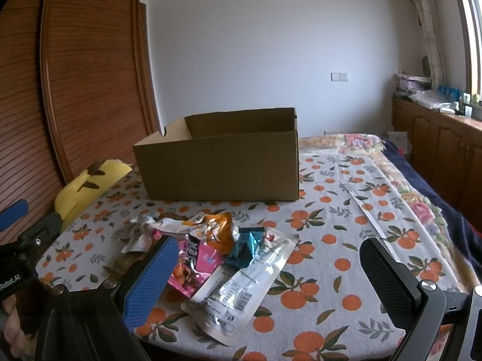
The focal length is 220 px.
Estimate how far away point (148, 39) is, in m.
1.782
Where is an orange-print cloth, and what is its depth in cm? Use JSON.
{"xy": [319, 314], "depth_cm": 18.1}
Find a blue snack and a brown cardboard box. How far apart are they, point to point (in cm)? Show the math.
Blue snack: pixel (241, 257), depth ≈ 23.8 cm
Brown cardboard box: pixel (231, 155), depth ≈ 34.0 cm
Difference in the image plane ≈ 12.9 cm
Depth difference = 34.0 − 23.8 = 10.2 cm
Distance = √(difference in the image plane² + depth difference²) = √(12.9² + 10.2²) = 16.4 cm
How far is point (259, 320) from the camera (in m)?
0.181
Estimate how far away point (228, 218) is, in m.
0.293
